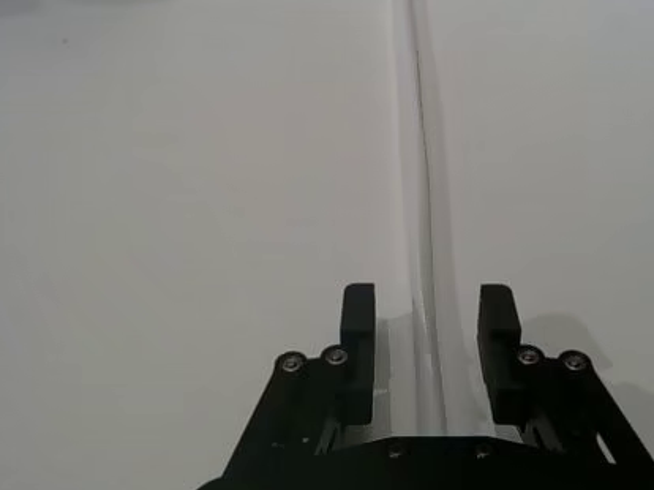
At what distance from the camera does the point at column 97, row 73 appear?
about 24.3 centimetres
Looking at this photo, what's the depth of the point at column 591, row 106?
about 23.7 centimetres
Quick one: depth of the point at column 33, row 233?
about 20.7 centimetres
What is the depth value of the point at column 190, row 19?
about 25.9 centimetres
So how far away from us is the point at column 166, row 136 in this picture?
about 22.7 centimetres
